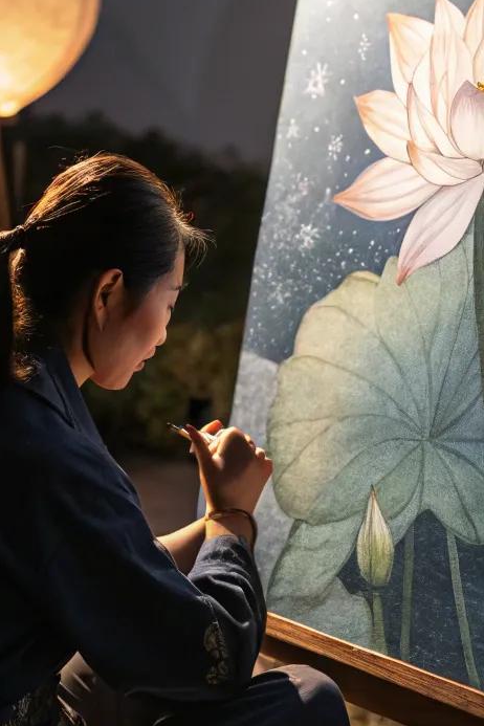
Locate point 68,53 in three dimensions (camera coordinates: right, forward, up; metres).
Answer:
(-0.39, 3.69, 0.70)

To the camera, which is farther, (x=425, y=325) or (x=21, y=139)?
(x=21, y=139)

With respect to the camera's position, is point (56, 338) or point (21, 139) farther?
point (21, 139)

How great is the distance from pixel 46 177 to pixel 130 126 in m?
0.80

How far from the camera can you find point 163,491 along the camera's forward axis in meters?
4.81

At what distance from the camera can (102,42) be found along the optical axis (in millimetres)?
5913

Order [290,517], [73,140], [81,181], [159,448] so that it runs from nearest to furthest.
[81,181] → [290,517] → [159,448] → [73,140]

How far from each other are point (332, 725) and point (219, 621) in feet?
0.90

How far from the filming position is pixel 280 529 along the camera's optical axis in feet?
7.18

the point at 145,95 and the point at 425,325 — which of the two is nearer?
the point at 425,325

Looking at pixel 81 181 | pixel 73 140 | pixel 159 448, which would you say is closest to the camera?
pixel 81 181

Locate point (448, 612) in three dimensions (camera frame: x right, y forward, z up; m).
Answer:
(0.24, 1.95, -0.29)

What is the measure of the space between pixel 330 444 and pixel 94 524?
47 centimetres

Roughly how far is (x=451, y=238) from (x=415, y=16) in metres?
0.32

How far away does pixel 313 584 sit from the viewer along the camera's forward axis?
213 cm

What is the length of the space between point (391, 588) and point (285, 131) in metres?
0.67

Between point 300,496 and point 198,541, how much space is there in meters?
0.15

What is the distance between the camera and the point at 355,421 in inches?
83.3

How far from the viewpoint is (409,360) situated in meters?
2.06

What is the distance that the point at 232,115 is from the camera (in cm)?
532

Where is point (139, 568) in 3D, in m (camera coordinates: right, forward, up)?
(-0.11, 1.78, -0.22)

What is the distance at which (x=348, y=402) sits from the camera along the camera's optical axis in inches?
83.8

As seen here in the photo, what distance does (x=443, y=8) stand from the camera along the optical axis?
2083mm
